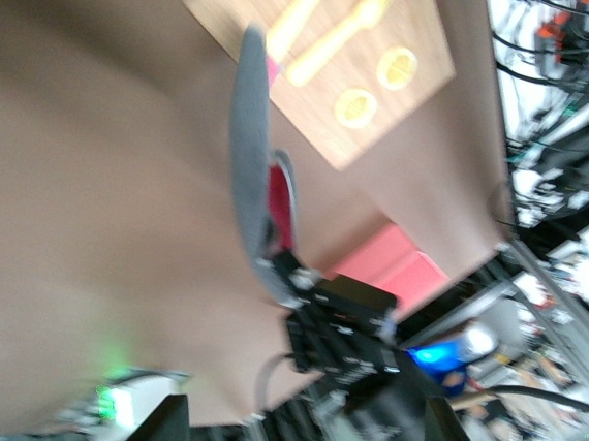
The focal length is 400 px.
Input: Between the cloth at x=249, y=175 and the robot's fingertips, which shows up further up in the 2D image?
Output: the cloth at x=249, y=175
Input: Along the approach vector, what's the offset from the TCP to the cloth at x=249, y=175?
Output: 16.9cm
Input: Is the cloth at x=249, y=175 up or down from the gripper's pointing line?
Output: up
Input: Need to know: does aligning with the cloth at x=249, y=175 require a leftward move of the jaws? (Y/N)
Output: Y
